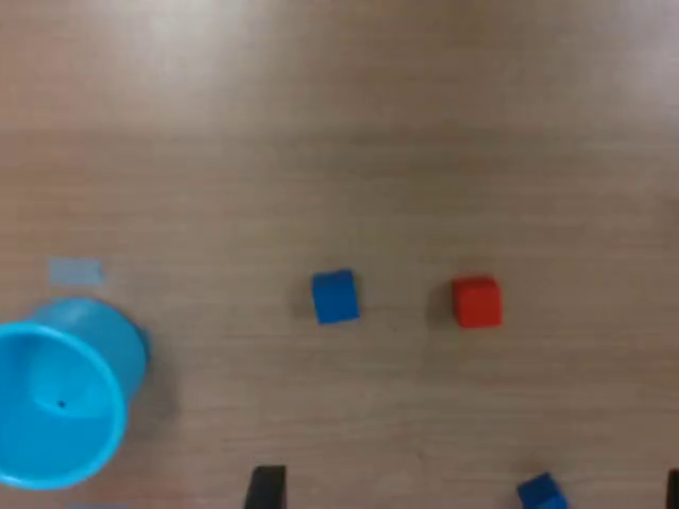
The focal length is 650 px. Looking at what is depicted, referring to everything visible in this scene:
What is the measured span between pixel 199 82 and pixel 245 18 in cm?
4.5

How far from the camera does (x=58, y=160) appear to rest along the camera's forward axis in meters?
0.393

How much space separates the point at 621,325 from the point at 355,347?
173 mm

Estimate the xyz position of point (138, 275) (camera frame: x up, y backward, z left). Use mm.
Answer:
(-12, -411, 126)

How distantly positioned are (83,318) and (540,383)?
0.291 m

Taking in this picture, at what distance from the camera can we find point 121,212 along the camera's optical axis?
402 millimetres

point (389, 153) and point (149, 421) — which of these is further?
point (149, 421)

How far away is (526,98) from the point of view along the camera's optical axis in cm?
38.9

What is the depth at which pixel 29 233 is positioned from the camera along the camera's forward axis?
0.404 meters

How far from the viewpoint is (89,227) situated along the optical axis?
40.3 cm

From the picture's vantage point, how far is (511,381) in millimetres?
434

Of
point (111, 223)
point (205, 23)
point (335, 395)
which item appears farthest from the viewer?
point (335, 395)

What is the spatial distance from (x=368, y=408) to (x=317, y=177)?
0.159 meters

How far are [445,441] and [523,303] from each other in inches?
4.28

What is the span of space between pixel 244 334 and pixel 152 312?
6.0 cm

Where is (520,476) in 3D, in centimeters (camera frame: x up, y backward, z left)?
(-15.2, -45.1, -12.5)

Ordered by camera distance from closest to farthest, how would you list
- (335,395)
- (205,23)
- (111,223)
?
(205,23), (111,223), (335,395)

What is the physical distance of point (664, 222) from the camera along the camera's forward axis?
1.344 ft

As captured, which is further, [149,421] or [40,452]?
[149,421]

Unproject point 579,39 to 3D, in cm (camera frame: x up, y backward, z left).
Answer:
(12.7, -38.2, -14.1)

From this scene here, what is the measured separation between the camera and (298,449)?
1.450ft

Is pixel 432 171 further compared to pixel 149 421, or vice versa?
pixel 149 421

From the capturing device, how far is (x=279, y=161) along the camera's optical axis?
0.396 m
